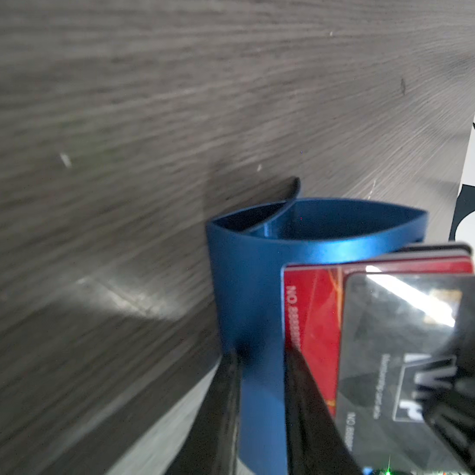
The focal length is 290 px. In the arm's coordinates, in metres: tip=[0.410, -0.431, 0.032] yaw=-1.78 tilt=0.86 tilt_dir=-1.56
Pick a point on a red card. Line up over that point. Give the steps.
Red card: pixel (311, 311)
Going straight down, the gripper lands at: (252, 372)
Offset right in the image ≈ 0.000 m
Offset up in the image ≈ 0.031 m
Image right, in the arm's axes = (cos(yaw), sin(yaw)) = (cos(-1.78), sin(-1.78)) = (-0.208, -0.978)
Image up, in the arm's axes = (-sin(yaw), cos(yaw)) = (0.978, -0.208)
Move = offset right × image right + offset up × image up = 0.000 × (-0.208, -0.978) + 0.031 × (0.978, -0.208) = (0.030, -0.006) m
Target = tip + move = (0.410, -0.431) + (0.030, -0.006) = (0.440, -0.437) m
Distance to move = √(0.030² + (-0.006)²) = 0.031 m
Lined up already (within 0.02 m)? 0.031 ≥ 0.02, so no
